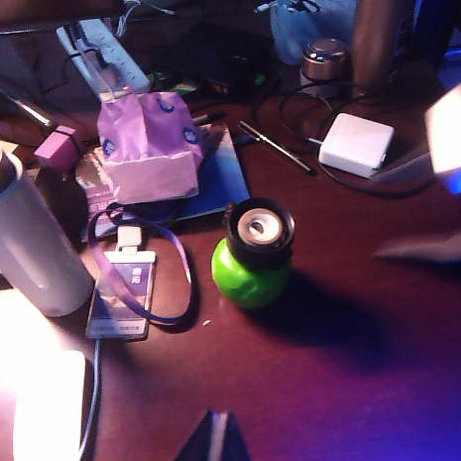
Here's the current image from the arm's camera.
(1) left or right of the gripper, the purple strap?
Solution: Left
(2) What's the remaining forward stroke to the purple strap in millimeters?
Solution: 343 millimeters
